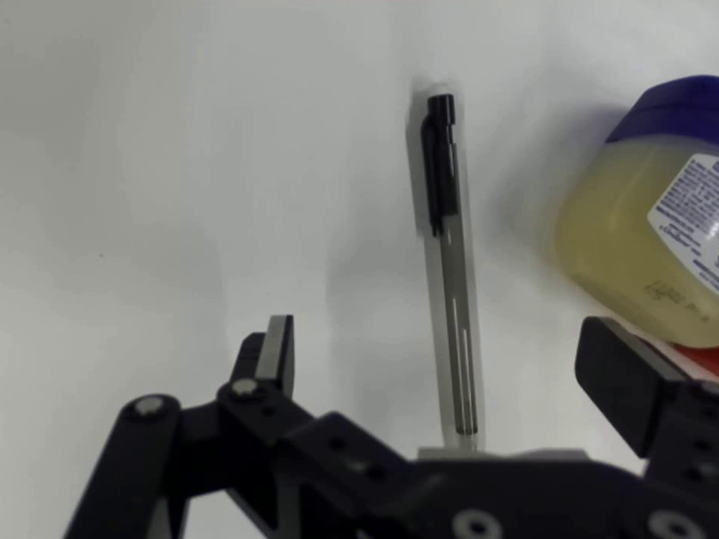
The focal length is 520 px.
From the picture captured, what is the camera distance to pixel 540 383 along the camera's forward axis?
0.666ft

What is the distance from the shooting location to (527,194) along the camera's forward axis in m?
0.190

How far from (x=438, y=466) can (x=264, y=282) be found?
4.19 inches

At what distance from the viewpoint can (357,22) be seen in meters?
0.170

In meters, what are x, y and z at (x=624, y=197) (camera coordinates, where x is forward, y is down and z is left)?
(0.161, -0.022, -0.079)

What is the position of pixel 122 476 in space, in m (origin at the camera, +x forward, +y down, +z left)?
(0.085, 0.035, 0.040)

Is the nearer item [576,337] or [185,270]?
[185,270]

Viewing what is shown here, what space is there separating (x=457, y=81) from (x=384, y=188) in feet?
0.144

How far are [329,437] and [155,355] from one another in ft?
0.343

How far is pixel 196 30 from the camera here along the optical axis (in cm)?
16.1

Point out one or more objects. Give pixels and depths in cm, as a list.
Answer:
- bare barrel [460,325]: 19.2 cm
- clip [434,183]: 18.1 cm
- jar [689,218]: 15.5 cm
- pen [453,264]: 18.8 cm
- counter [80,340]: 16.9 cm

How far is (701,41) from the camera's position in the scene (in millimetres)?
194

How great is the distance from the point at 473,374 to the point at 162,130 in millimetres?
139

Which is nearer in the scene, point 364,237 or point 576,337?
point 364,237

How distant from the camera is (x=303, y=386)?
0.186 meters

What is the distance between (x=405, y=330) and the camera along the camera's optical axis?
189 mm

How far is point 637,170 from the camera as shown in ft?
0.530
